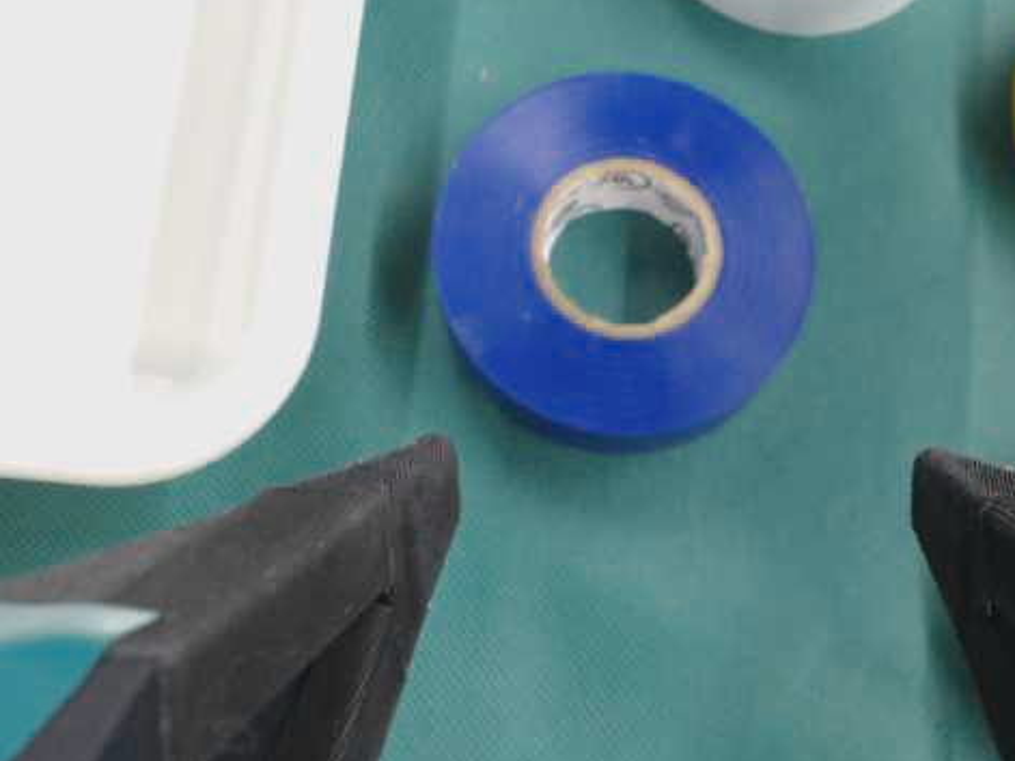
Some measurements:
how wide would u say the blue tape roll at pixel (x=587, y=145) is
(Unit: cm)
About 7.3 centimeters.

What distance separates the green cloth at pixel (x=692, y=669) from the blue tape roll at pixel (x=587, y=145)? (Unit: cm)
About 10.4 centimeters.

